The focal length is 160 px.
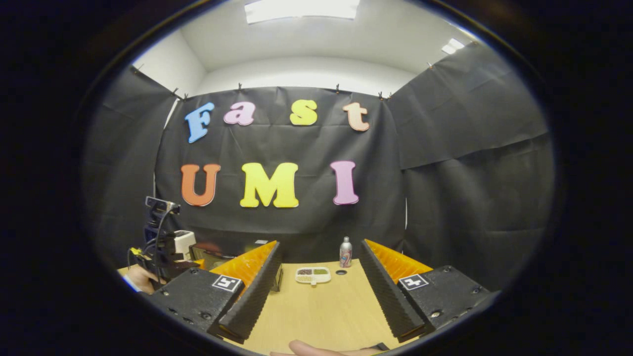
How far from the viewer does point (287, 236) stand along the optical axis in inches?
35.34

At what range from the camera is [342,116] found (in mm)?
1093

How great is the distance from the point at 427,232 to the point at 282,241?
0.925 metres

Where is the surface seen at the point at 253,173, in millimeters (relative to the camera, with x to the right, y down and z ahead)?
(-384, -51, 920)

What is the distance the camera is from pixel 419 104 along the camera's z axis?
0.832 m

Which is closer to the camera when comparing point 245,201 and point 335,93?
point 245,201

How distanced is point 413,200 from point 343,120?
826mm

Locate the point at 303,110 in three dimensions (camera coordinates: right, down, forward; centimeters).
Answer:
(-9.7, -58.6, 105.7)

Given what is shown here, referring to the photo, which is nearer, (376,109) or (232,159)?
(232,159)

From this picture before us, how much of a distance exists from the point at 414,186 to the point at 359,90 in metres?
1.079

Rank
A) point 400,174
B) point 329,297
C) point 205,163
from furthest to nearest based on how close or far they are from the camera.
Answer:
point 400,174
point 205,163
point 329,297

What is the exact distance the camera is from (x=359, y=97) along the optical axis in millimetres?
1154

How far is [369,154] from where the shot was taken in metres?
1.063

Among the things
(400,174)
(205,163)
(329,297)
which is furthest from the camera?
(400,174)

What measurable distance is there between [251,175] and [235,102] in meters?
0.672

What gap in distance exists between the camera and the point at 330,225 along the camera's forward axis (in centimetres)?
95.3

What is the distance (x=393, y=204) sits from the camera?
40.90 inches

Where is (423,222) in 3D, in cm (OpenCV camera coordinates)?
(70.0, 31.2, 85.9)

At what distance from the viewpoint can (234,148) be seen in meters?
0.931

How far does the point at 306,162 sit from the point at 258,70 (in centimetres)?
116.2

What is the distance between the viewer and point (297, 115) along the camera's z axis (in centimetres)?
104.3

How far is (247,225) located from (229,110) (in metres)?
0.916

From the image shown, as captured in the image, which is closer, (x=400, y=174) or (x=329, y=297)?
(x=329, y=297)
